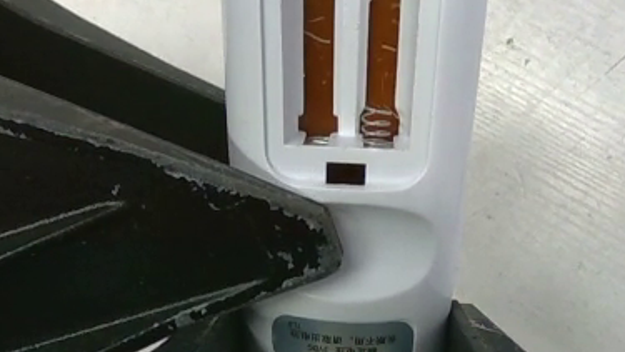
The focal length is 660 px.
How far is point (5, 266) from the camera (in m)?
0.105
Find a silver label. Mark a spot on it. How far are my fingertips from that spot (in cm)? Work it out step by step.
Where the fingertips would meet: pixel (343, 317), depth ≈ 14.9 cm
Silver label: pixel (329, 346), depth ≈ 12.5 cm
Ahead = object depth - fingertip depth = 12.5 - 14.9 = -2.4 cm
Right of the fingertips ≈ -0.2 cm
Down from the fingertips ≈ 0.2 cm
Straight-line distance = √(ahead² + right² + down²) = √((-2.4)² + (-0.2)² + 0.2²) = 2.4 cm
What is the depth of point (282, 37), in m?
0.104
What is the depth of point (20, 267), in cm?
10.7
